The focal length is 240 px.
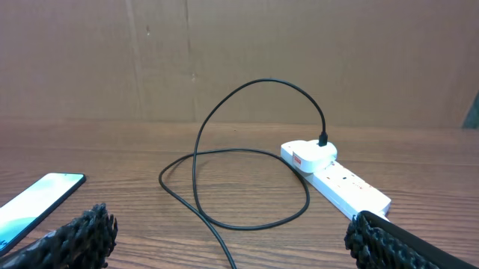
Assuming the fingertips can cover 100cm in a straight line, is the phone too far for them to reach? No.
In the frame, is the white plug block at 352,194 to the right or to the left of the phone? Right.
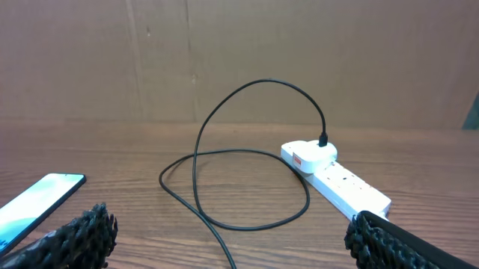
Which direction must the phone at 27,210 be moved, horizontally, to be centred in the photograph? Right.
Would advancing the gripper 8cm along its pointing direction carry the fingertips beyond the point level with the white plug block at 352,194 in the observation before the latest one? No.
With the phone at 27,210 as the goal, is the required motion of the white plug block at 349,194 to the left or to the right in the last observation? Left.
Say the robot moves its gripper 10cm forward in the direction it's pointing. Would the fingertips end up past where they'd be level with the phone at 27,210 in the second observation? No.
